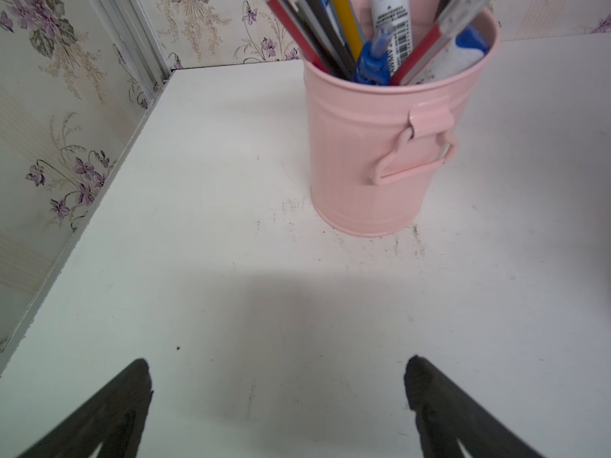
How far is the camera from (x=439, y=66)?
4.84 inches

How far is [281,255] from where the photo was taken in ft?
0.662

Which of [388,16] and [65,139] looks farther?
[65,139]

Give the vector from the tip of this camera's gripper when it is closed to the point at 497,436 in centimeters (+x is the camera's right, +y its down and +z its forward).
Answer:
(5.5, -0.2, -2.8)

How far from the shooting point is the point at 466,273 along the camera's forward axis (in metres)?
0.185

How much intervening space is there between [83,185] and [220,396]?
311 millimetres

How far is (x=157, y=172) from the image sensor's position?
10.30 inches

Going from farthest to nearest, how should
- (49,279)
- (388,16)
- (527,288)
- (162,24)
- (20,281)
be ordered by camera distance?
(162,24)
(49,279)
(20,281)
(527,288)
(388,16)

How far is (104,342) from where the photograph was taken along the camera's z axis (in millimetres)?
176

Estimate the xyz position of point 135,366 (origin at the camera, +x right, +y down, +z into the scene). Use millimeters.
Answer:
(-56, 43, 81)

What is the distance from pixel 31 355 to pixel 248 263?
0.171 metres

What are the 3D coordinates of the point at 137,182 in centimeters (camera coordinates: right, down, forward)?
(-17.8, -4.6, 25.7)

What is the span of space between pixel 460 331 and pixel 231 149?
0.805ft

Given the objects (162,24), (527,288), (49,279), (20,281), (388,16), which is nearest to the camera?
(388,16)

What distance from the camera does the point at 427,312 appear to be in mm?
174

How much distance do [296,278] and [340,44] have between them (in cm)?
13.7

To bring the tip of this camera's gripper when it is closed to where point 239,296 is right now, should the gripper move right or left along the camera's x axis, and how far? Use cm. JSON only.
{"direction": "left", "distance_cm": 4.1}

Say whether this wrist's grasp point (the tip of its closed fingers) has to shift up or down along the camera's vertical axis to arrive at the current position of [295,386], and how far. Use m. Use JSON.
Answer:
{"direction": "down", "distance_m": 0.040}

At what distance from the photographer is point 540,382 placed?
0.152 metres

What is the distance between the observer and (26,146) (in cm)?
24.2

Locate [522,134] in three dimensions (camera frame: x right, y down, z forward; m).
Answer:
(0.192, -0.079, 0.246)

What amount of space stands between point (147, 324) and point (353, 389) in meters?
0.148

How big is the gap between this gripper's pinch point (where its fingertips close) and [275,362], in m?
0.076

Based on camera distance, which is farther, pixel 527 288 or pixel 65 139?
pixel 65 139

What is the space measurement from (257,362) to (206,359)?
35 mm

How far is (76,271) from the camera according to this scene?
0.681 feet

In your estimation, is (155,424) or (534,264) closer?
(155,424)
